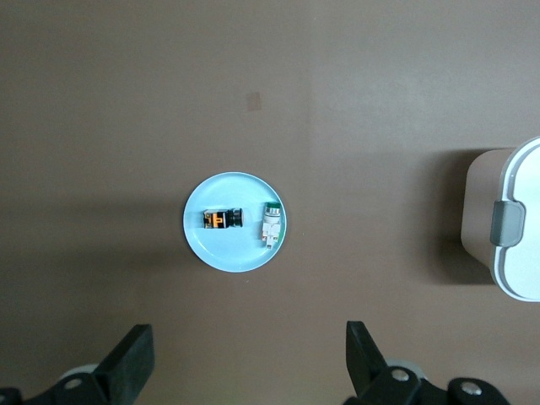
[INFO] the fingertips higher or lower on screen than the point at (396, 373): Higher
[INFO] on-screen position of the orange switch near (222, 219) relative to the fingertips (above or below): Above
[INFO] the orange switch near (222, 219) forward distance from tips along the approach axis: 40.9 cm
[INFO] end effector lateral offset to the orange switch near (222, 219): Left 7.8 cm
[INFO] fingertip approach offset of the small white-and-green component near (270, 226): 40.8 cm
